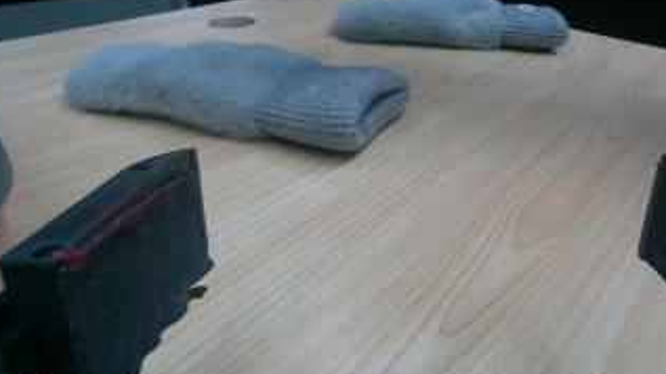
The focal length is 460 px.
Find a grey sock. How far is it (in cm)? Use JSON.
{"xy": [242, 91], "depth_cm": 26.8}
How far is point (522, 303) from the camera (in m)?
0.169
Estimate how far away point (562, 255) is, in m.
0.193
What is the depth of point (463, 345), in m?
0.152
